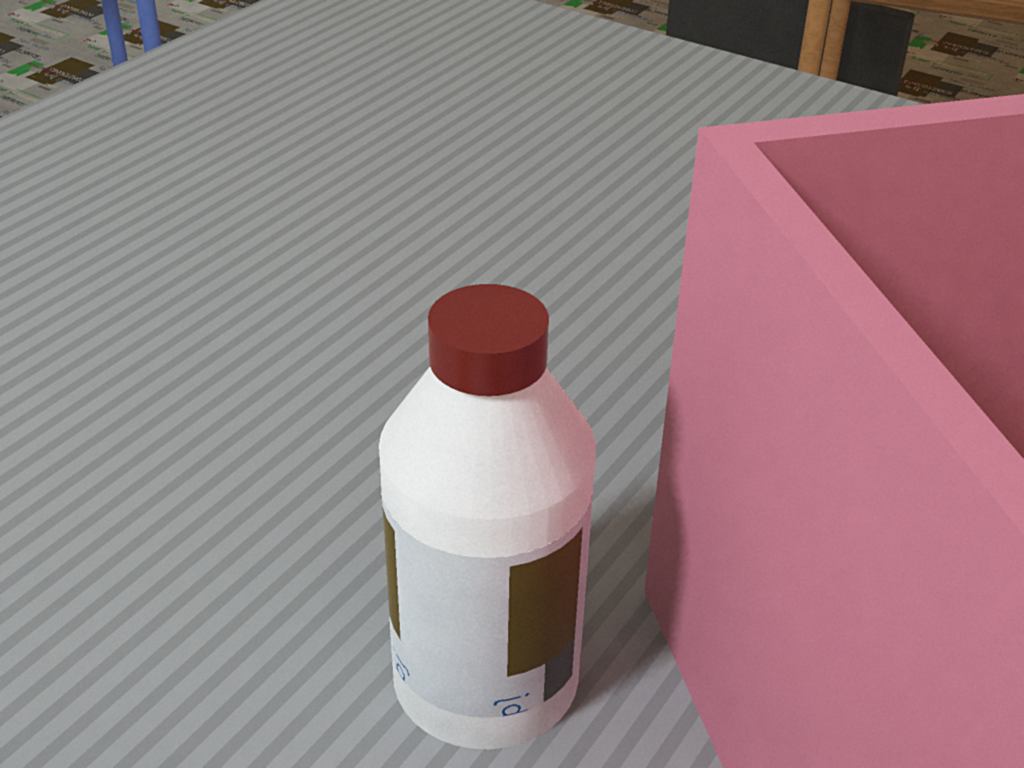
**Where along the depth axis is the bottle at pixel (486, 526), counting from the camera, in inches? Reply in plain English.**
The camera depth at the bottle at pixel (486, 526) is 12.6 inches.

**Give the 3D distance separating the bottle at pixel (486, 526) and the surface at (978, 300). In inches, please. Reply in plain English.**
A string stretched from the bottle at pixel (486, 526) to the surface at (978, 300) would measure 6.3 inches.

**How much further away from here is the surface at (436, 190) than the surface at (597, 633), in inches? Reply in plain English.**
From the camera, the surface at (436, 190) is more distant than the surface at (597, 633) by 8.8 inches.

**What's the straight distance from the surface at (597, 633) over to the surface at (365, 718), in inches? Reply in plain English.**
Measured point to point, the surface at (597, 633) and the surface at (365, 718) are 3.1 inches apart.

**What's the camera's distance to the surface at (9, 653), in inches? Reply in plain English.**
Measured from the camera, the surface at (9, 653) is 15.8 inches away.

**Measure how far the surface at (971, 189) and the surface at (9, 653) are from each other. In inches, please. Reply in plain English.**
The real-world distance between the surface at (971, 189) and the surface at (9, 653) is approximately 12.5 inches.

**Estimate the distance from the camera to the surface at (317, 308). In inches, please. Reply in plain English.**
The picture puts the surface at (317, 308) at a depth of 21.8 inches.

